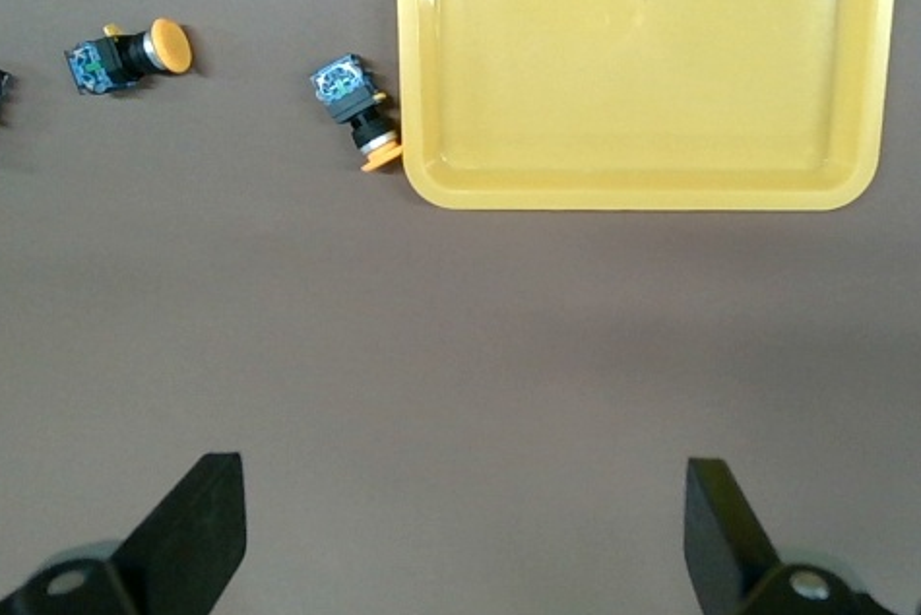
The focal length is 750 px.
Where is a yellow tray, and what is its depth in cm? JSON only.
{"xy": [412, 6], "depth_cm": 51.0}
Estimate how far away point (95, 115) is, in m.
0.563
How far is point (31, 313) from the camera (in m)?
0.599
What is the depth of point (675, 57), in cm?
54.0
